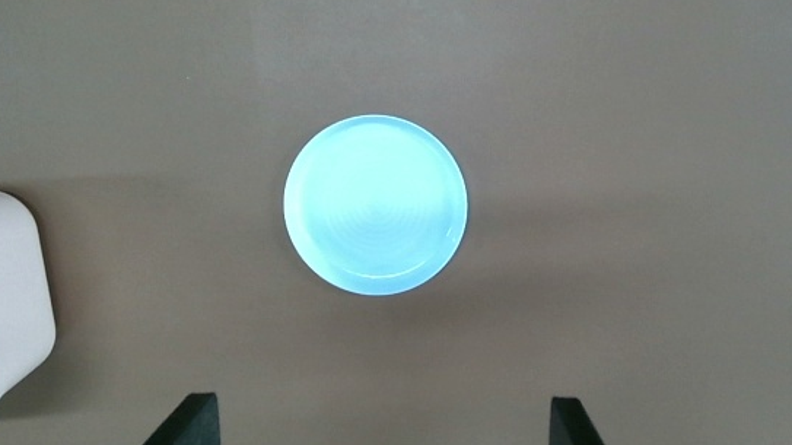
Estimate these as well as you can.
- finger alignment to the blue plate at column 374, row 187: left 4.0cm and up 3.0cm
- camera range to the blue plate: 57.6cm
